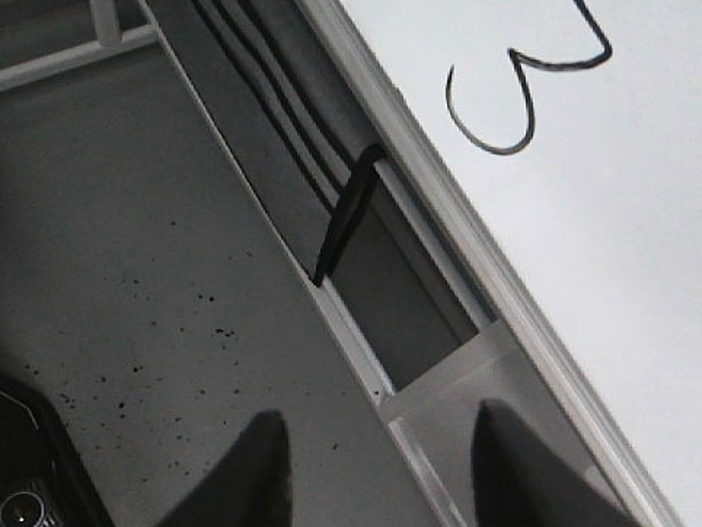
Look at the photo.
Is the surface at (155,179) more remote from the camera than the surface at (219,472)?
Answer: Yes
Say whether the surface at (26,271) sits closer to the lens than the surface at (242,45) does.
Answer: No
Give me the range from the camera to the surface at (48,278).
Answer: 1.134 m
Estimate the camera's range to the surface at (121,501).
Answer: 1.033 m
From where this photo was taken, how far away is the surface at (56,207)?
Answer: 1.177 m
